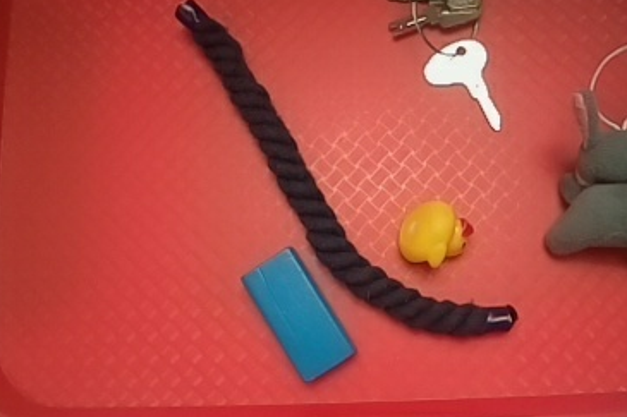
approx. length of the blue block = 6.5 cm
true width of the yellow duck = 3.2 cm
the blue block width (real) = 3.1 cm
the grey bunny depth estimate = 26.7 cm
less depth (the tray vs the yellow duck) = the yellow duck
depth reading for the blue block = 29.5 cm
